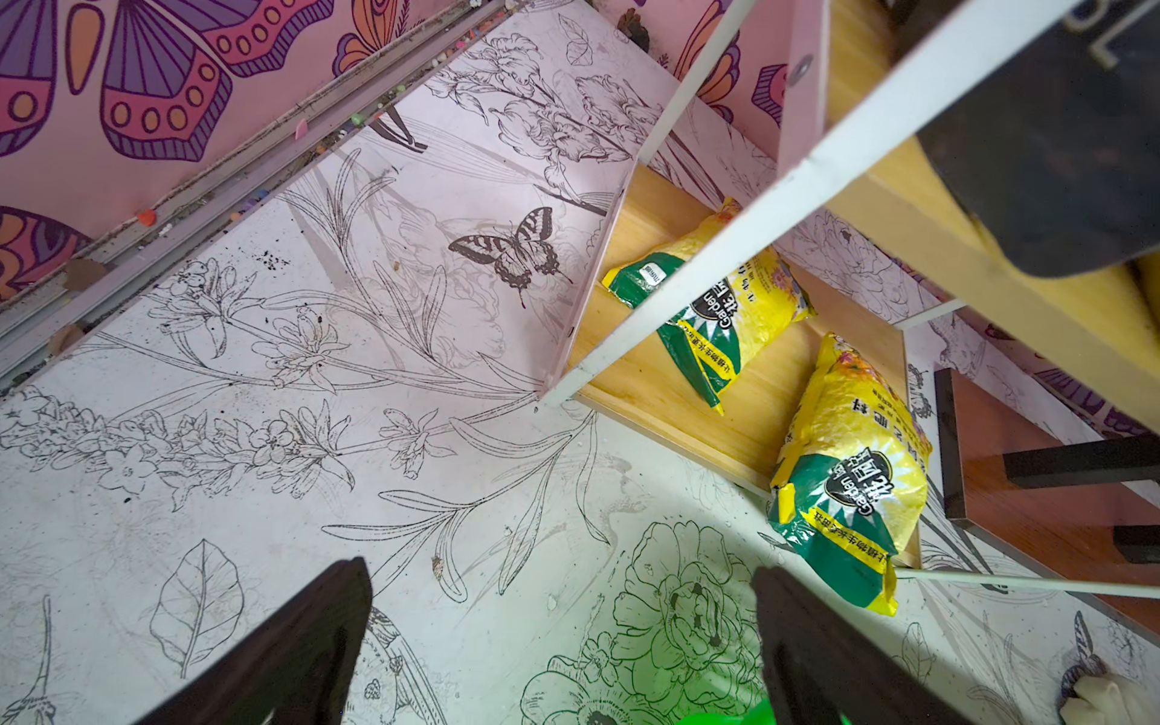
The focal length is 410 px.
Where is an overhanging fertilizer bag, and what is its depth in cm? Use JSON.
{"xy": [847, 484], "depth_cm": 24.0}
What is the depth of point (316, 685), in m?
0.075
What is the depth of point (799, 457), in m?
0.240
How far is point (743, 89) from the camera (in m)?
0.453
